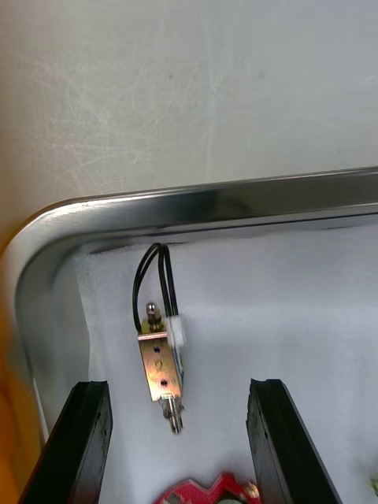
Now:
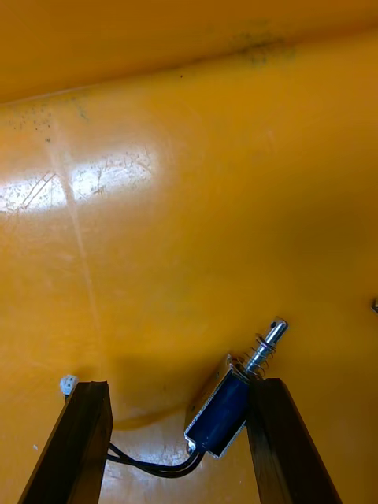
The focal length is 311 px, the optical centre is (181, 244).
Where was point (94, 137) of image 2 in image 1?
out of view
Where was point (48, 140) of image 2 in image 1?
out of view
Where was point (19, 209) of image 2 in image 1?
out of view
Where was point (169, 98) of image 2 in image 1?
out of view
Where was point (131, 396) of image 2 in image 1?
out of view
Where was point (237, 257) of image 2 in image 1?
out of view
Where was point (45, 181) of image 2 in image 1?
out of view
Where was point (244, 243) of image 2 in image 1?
out of view
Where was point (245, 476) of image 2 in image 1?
out of view
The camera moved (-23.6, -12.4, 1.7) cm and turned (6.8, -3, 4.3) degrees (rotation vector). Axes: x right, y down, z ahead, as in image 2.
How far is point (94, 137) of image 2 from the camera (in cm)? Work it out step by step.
Match in image 1: out of view, so can't triangulate
Estimated depth ≈ 11.1 cm
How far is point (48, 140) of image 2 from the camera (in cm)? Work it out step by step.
Match in image 1: out of view, so can't triangulate
Estimated depth ≈ 11.2 cm
